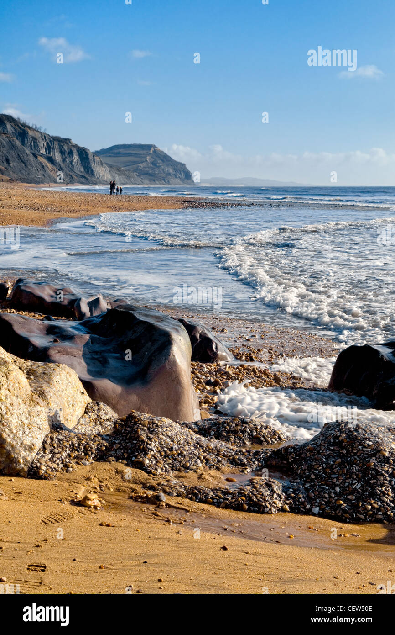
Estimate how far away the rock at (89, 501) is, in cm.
333.8
